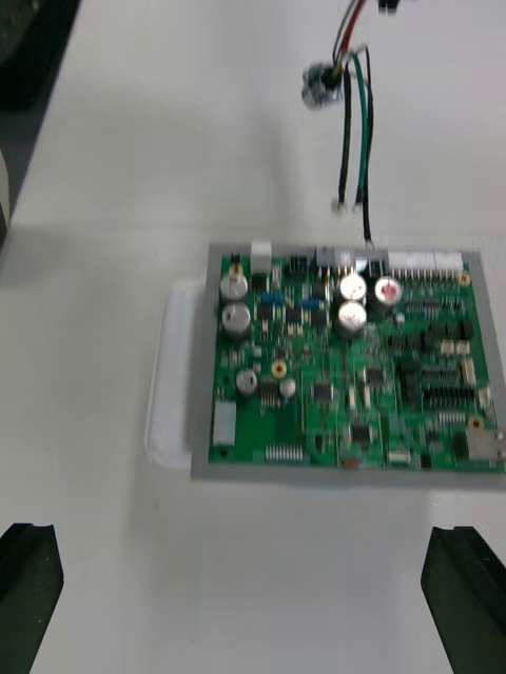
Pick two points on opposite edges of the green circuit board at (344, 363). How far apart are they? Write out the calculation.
Actual size ≈ 17.0 cm
Opposite edges: (215, 359), (486, 368)
Apparent size = √((486 - 215)² + (368 - 359)²) = 271 px
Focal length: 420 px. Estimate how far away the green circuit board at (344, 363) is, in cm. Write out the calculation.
Depth = focal length × actual size / apparent size = 420 × 17.0 / 271 = 26.3 cm
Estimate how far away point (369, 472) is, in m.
0.238
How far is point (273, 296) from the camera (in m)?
0.278
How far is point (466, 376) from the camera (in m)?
0.255
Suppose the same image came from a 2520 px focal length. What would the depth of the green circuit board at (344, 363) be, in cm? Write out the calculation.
Depth = focal length × actual size / apparent size = 2520 × 17.0 / 271 = 158.1 cm
